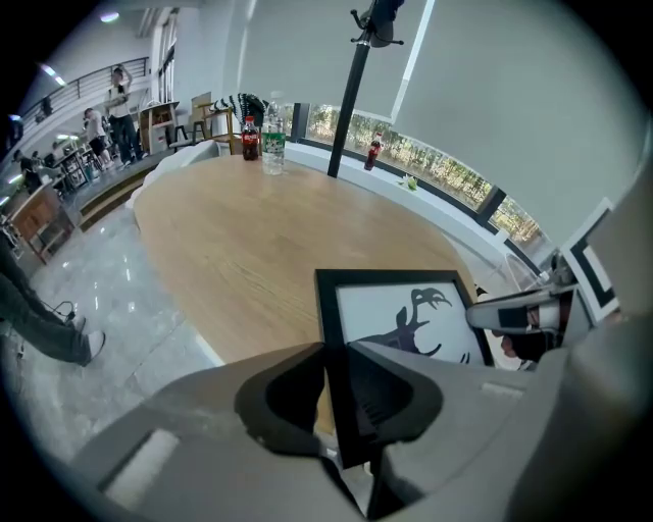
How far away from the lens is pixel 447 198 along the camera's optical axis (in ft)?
2.890

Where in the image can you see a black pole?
[351,92]

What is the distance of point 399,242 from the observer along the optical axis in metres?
0.288

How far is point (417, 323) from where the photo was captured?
0.413ft

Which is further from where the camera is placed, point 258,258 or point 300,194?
point 300,194

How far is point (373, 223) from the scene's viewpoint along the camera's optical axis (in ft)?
1.027

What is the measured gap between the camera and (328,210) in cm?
31.1

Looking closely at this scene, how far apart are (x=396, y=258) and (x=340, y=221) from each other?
125 millimetres

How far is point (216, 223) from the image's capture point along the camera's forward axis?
22.4 cm

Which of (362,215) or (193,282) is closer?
(193,282)

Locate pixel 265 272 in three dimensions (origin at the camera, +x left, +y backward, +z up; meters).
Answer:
(0.079, -0.183, -0.012)

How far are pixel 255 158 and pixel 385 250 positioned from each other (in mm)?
582

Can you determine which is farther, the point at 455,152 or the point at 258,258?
the point at 455,152

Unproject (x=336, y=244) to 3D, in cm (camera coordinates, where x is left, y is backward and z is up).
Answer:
(-1.1, -24.5, 3.0)

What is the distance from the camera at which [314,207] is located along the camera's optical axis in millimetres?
310

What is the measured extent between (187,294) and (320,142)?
1475 mm

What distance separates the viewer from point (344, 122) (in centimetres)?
50.2

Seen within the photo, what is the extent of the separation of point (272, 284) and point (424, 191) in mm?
1153
